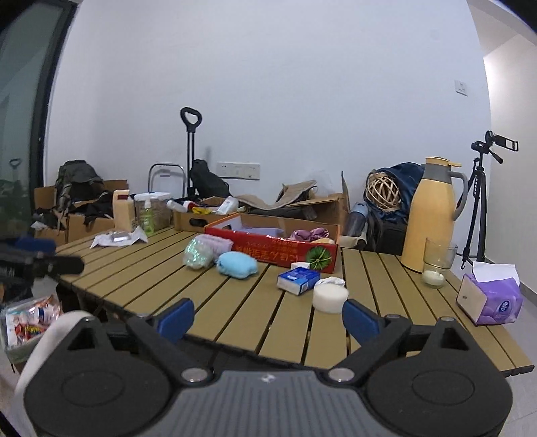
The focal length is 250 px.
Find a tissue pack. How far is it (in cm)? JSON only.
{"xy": [298, 278], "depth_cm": 46.1}
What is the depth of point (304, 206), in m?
0.94
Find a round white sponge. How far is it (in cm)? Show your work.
Pixel: (330, 297)
Edge pixels: (324, 313), (333, 283)
Size in the image = √((333 - 324)² + (313 - 283)²) = 31 px
Real size ≈ 5.3 cm
Distance from the camera = focal length · real size / size in the image = 250 · 5.3 / 31 = 42.7 cm
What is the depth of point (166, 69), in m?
1.27
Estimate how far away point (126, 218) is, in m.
0.75
